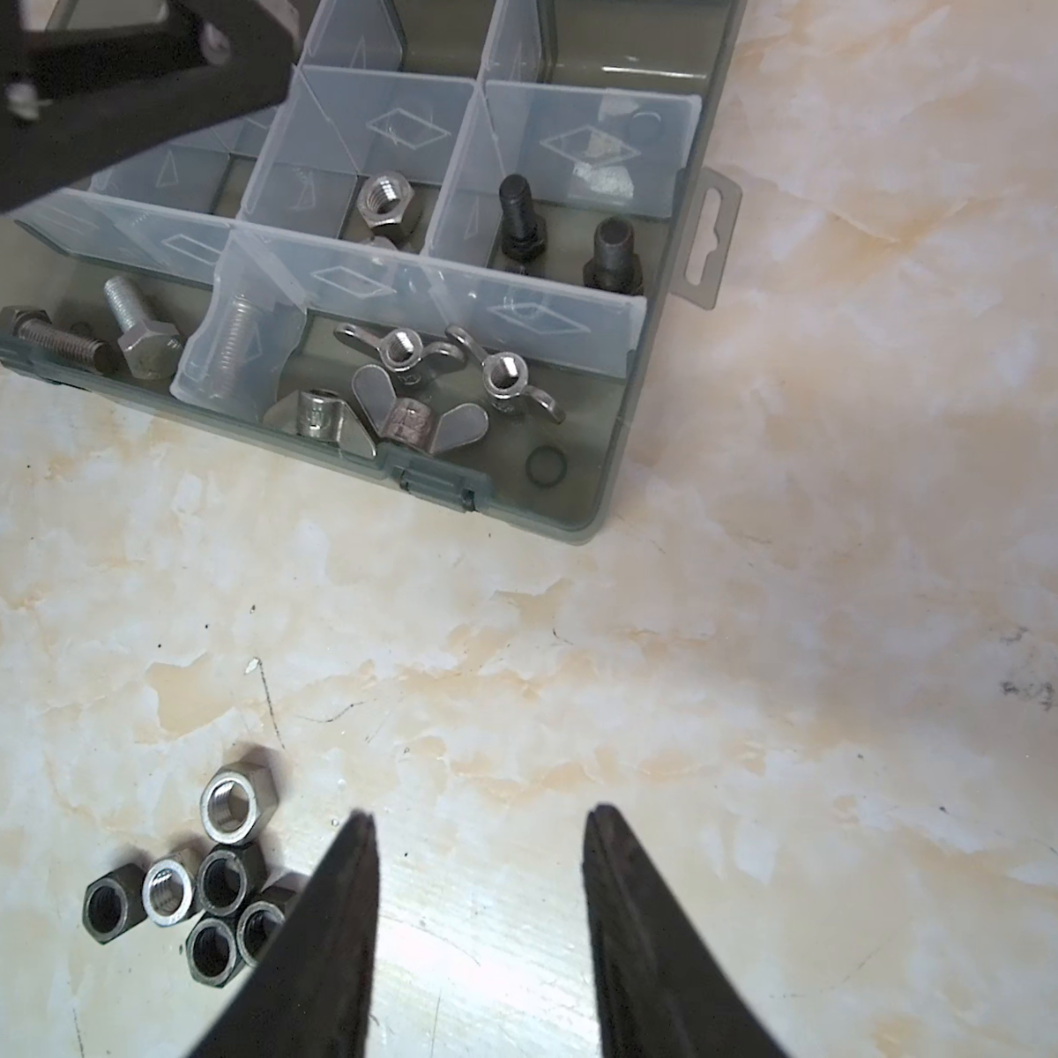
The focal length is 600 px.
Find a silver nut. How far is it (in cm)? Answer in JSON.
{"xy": [235, 806], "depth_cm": 22.7}
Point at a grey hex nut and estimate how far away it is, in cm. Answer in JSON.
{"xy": [112, 909], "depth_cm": 22.5}
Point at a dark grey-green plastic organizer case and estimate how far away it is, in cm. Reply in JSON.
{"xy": [453, 93], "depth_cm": 20.6}
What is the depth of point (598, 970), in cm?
8.6
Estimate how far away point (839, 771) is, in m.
0.188
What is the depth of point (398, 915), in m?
0.208
